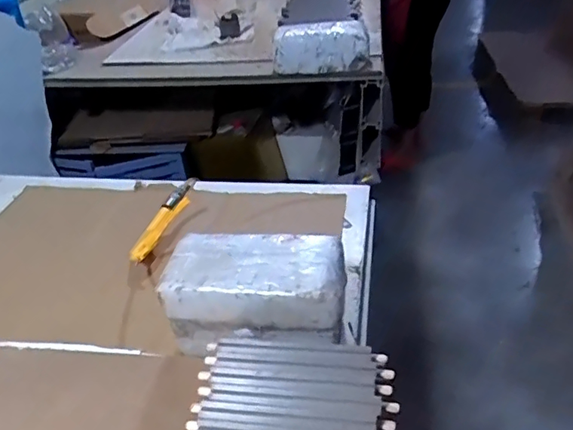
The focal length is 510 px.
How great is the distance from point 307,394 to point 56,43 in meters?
1.605

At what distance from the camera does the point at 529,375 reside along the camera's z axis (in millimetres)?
1619

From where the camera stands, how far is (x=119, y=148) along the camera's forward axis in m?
1.809

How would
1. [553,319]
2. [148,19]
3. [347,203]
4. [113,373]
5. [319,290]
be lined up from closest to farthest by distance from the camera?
[319,290] → [113,373] → [347,203] → [553,319] → [148,19]

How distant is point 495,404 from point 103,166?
4.920 feet

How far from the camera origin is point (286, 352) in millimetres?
495

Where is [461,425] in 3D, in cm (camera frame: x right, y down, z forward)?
(51.6, 62.1, 149.3)

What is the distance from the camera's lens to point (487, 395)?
1.559 meters

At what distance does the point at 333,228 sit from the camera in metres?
0.903

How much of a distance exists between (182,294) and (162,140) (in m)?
1.333

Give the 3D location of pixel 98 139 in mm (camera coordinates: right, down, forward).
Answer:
(-681, -274, 1835)

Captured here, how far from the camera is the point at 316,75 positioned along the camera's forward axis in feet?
4.753

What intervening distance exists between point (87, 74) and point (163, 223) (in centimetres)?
98.7

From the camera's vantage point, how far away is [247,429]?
1.409 ft

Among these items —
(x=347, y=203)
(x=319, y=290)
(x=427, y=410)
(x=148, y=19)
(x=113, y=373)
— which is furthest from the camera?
(x=148, y=19)

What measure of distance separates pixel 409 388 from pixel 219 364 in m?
1.228

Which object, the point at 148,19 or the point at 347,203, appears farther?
the point at 148,19

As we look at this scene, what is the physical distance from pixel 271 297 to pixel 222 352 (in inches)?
3.40

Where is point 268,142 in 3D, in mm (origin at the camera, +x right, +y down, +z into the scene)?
(-74, -290, 2021)

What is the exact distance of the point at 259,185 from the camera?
0.979 meters

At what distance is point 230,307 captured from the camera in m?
0.576

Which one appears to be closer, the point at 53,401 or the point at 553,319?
the point at 53,401

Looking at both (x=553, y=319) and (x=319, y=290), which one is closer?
(x=319, y=290)
